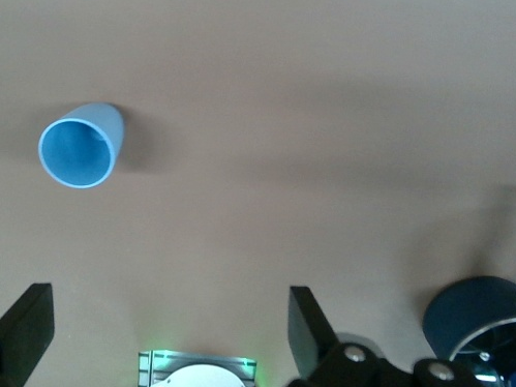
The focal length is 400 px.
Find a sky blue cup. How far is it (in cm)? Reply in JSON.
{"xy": [80, 145], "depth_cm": 48.0}
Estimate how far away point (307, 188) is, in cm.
53.4
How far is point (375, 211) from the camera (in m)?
0.544
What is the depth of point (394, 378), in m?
0.101
